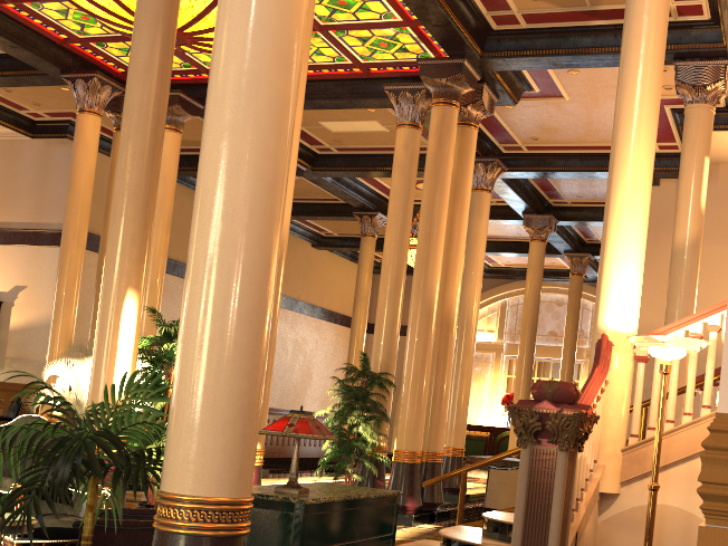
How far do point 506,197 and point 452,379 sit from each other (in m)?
4.60

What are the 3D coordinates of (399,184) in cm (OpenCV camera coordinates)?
(50, -120, 1363)

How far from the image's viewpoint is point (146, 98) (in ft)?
27.9

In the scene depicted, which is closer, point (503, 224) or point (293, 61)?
point (293, 61)

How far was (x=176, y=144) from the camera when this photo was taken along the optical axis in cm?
1546

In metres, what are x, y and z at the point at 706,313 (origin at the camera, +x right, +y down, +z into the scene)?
(2.61, 0.30, 7.18)

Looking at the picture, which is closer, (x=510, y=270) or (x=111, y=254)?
(x=111, y=254)

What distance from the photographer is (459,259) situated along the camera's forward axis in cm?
1316

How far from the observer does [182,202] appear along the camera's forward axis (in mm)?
22180

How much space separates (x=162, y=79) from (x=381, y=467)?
649 cm

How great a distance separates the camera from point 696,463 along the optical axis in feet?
23.0

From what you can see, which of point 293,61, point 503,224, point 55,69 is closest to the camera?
point 293,61

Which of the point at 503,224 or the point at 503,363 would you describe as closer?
the point at 503,224

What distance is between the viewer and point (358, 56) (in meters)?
13.8

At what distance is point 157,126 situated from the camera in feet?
28.0

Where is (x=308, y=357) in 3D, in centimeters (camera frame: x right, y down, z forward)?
(-149, 243, 2773)

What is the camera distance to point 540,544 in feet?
18.1

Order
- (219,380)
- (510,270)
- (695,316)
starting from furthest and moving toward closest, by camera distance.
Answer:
(510,270)
(695,316)
(219,380)

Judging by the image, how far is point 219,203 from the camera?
12.5ft

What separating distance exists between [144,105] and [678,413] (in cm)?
681

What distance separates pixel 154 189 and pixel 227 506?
5.23 m

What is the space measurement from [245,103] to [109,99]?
39.6 ft

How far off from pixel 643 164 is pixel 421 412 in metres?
5.48
